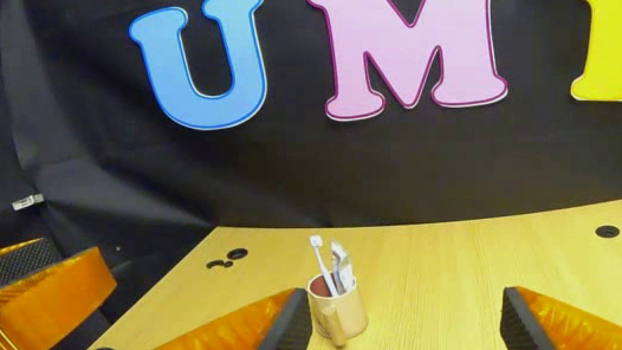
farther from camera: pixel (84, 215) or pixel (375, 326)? Pixel (84, 215) is deeper.
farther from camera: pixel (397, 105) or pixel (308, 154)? Pixel (308, 154) is deeper.
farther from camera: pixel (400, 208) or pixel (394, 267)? Pixel (400, 208) is deeper.
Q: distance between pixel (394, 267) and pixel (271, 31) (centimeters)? My estimate is 58.1 centimetres.
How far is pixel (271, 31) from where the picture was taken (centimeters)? Close to 67.8 centimetres.
